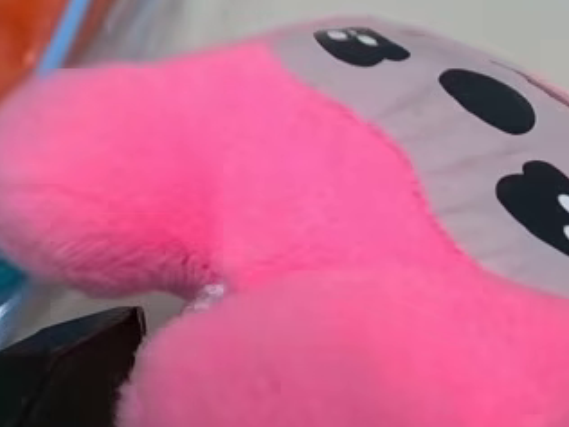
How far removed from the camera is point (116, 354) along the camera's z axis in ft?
0.306

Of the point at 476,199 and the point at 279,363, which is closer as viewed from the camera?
the point at 279,363

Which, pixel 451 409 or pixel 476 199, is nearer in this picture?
pixel 451 409

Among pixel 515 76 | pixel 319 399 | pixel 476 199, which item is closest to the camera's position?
pixel 319 399

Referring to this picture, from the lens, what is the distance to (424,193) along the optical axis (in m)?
0.083

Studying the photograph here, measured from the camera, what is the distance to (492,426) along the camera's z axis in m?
0.064

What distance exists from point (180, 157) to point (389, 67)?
0.037m

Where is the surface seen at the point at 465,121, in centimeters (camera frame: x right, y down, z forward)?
(2.5, -1.3, 9.8)

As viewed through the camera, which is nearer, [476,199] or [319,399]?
[319,399]

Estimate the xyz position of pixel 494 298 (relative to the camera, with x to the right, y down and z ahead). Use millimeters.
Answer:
(22, 9, 72)

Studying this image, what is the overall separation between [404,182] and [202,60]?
3.4 centimetres

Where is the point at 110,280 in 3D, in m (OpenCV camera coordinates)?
(-0.019, 0.007, 0.080)

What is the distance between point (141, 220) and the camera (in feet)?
0.259

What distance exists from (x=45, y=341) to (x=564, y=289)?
2.33 inches

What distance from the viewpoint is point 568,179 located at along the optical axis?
96mm

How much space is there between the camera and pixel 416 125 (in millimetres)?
93

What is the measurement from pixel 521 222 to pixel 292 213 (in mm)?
27

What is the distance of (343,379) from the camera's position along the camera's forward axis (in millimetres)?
61

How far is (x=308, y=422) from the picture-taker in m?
0.061

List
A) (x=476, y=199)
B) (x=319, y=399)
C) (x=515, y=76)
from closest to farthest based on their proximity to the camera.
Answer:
(x=319, y=399) → (x=476, y=199) → (x=515, y=76)

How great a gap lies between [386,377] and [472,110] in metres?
0.052

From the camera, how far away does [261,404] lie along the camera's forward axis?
63 millimetres

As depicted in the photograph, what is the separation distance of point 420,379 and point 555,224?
3.3 centimetres
